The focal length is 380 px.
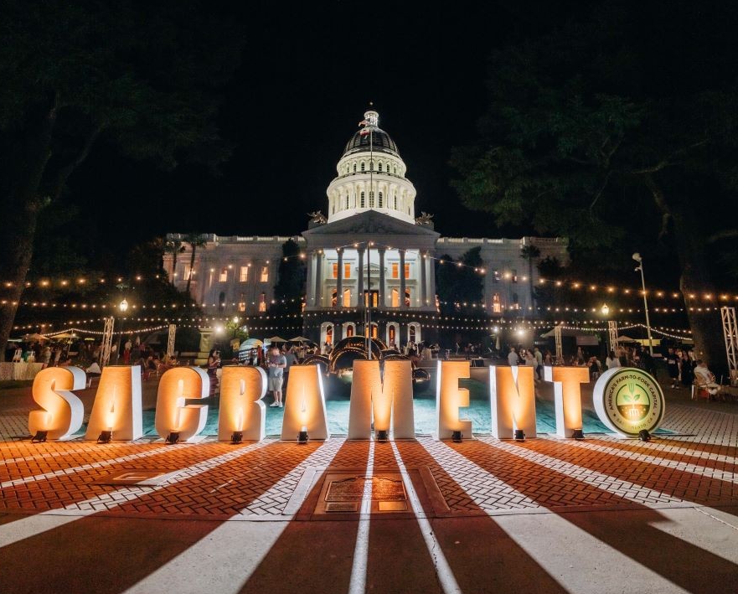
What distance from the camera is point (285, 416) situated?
6.93 metres

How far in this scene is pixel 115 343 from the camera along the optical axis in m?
29.7

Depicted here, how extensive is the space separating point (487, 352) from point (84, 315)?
107 ft

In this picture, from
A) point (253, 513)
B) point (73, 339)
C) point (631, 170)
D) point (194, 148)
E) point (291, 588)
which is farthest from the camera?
point (73, 339)

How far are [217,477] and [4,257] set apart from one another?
1852cm

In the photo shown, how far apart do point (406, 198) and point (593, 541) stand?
6550 centimetres

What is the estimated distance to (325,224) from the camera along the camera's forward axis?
156 ft

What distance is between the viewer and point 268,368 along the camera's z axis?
1209cm

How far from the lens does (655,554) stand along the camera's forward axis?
2950 millimetres

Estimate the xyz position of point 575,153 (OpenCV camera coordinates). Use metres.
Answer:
(9.99, -6.96, 18.64)

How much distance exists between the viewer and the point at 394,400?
7200 mm

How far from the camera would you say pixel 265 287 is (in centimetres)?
5562

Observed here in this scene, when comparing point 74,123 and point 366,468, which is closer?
point 366,468

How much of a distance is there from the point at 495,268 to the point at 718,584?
57119 millimetres

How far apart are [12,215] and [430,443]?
20483 mm

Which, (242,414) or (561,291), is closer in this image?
(242,414)

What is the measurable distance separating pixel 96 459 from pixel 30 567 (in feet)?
11.4

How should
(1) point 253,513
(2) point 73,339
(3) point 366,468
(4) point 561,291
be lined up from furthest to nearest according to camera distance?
(4) point 561,291
(2) point 73,339
(3) point 366,468
(1) point 253,513

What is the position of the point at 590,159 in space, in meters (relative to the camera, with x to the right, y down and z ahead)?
(10.43, -6.52, 18.25)

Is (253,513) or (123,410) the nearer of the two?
(253,513)

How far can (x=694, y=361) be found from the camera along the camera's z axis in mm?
16604

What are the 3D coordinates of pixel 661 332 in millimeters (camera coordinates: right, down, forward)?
(18078, 2137, 24545)

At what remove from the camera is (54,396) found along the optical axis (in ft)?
22.0
